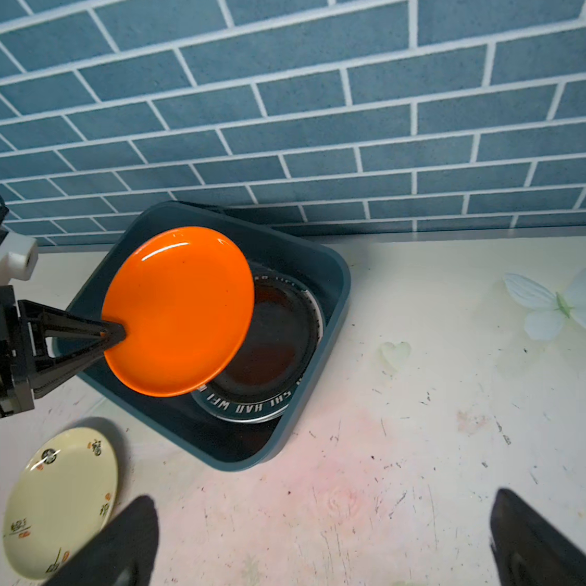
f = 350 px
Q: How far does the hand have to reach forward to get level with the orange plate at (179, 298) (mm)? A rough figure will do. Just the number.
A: 249
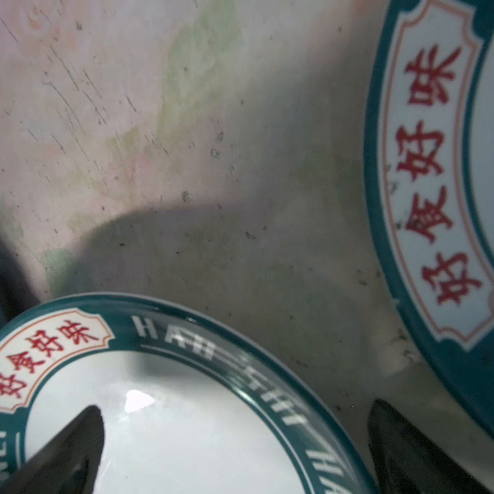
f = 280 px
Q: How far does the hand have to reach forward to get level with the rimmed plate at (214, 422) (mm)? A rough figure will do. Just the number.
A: 9
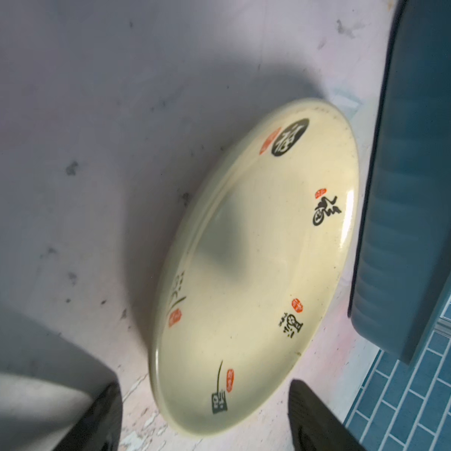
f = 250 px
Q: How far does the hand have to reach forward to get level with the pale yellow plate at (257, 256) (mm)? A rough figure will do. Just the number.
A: 44
